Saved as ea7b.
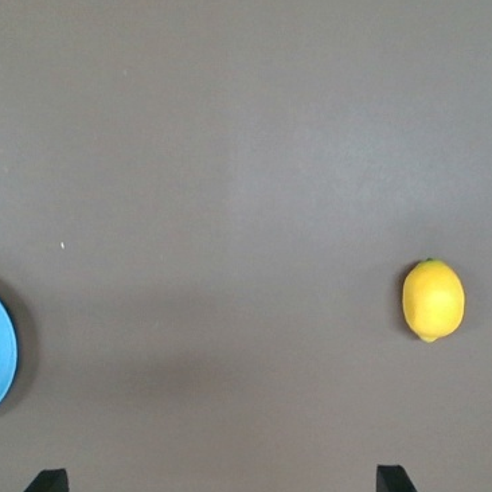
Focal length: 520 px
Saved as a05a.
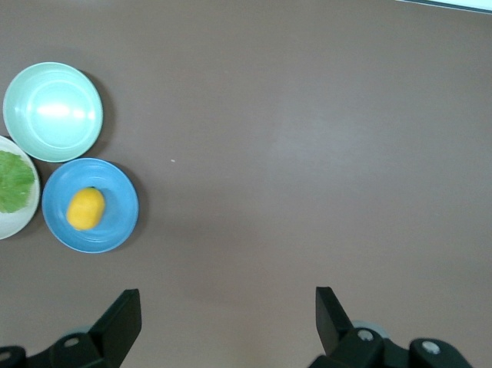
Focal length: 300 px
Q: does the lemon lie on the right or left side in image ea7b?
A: right
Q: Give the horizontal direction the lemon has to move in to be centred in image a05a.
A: right
